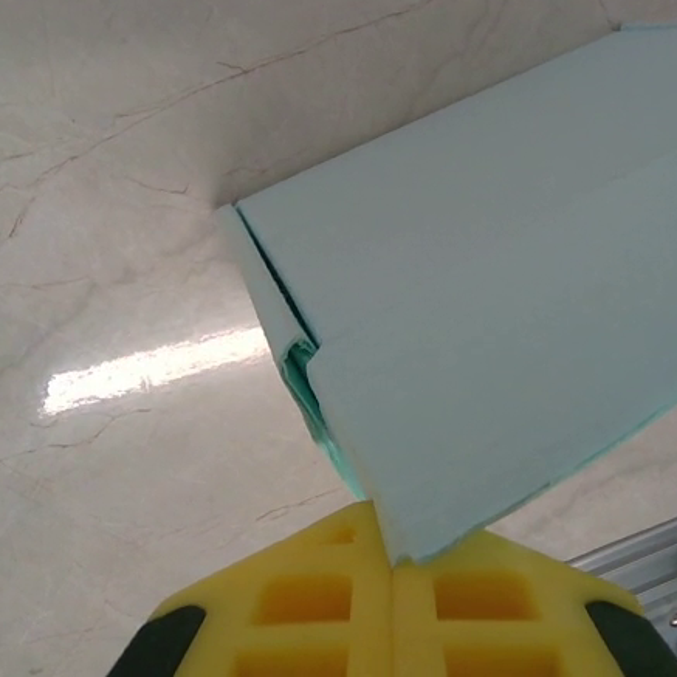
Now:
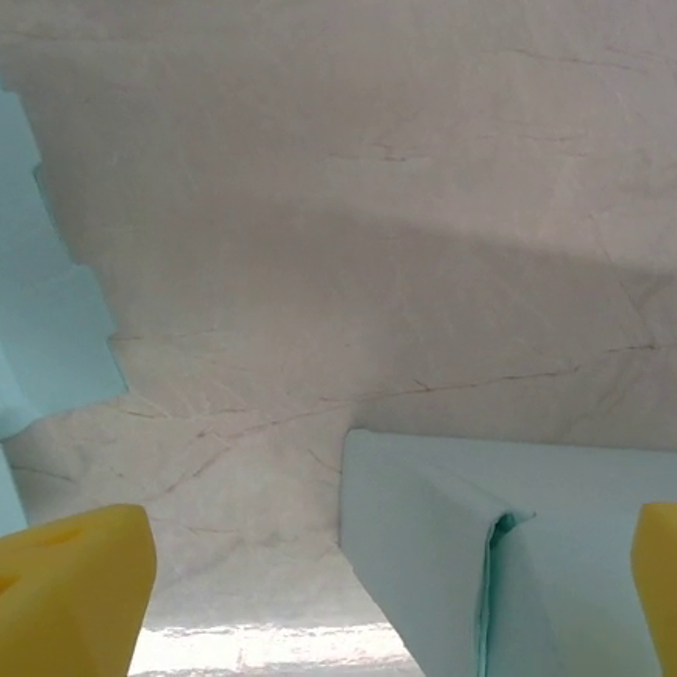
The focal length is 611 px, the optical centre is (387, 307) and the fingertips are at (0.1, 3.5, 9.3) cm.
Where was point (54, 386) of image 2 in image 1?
out of view
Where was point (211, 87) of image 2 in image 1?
out of view
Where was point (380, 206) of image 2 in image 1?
out of view
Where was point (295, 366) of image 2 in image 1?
[67, 84]
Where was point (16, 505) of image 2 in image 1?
out of view
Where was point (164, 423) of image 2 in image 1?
out of view
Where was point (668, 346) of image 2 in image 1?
out of view
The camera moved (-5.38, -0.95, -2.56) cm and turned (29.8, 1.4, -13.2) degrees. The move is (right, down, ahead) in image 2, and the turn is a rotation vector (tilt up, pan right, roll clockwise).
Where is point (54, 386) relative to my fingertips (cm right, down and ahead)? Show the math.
Same point in image 1: out of view, so can't triangulate
Estimated depth: about 16.8 cm
Right of the camera = (x - centre x) * depth / focal length = (54 - 387) * 16.8 / 611 = -9.2 cm
Down from the camera = (y - centre y) * depth / focal length = (386 - 307) * 16.8 / 611 = 2.2 cm
Offset = (right, down, depth) - fingertips = (-9.2, 2.2, 16.8) - (0.1, 3.5, 9.3) = (-9.3, -1.3, 7.5) cm
Between the fingers? no
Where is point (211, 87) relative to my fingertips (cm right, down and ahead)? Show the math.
Same point in image 1: out of view, so can't triangulate
Estimated depth: about 19.1 cm
Right of the camera = (x - centre x) * depth / focal length = (211 - 387) * 19.1 / 611 = -5.5 cm
Down from the camera = (y - centre y) * depth / focal length = (87 - 307) * 19.1 / 611 = -6.9 cm
Offset = (right, down, depth) - fingertips = (-5.5, -6.9, 19.1) - (0.1, 3.5, 9.3) = (-5.6, -10.4, 9.8) cm
Between the fingers? no
